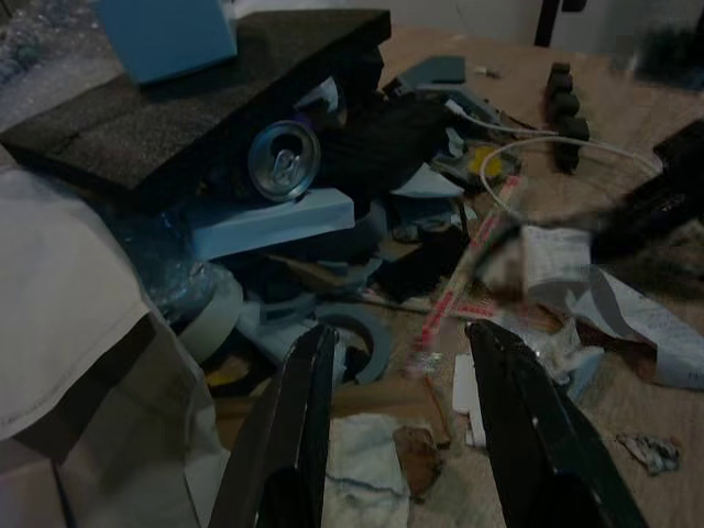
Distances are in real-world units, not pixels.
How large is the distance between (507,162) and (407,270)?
18.5cm

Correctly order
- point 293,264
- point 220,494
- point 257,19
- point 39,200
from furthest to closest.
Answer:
point 257,19
point 293,264
point 39,200
point 220,494

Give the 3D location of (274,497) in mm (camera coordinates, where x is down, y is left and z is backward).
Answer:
(34, 12, -66)

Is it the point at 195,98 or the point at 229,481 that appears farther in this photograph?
the point at 195,98

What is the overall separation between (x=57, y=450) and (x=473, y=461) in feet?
0.61

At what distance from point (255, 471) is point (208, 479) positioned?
0.12 meters

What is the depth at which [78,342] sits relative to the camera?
139 millimetres

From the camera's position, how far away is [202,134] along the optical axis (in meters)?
0.23

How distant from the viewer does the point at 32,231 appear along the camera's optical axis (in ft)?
0.63

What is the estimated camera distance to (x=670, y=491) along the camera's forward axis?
212 millimetres

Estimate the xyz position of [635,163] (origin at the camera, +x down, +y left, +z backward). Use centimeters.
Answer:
(-9.9, -26.3, -41.7)

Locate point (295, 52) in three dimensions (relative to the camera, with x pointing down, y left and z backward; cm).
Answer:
(-14.1, 4.0, -29.1)

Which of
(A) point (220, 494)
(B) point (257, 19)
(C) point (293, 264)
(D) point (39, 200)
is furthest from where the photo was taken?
(B) point (257, 19)

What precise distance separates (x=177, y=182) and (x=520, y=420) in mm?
199

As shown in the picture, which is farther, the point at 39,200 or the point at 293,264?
the point at 293,264

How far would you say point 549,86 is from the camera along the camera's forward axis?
503 millimetres

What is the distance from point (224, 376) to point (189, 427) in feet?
0.30

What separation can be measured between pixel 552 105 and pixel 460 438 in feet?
1.28

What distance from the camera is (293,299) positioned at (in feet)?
0.93

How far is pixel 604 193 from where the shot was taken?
386 millimetres

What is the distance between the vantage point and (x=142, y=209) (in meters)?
0.21

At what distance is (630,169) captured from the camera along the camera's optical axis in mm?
410

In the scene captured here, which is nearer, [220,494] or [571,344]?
[220,494]
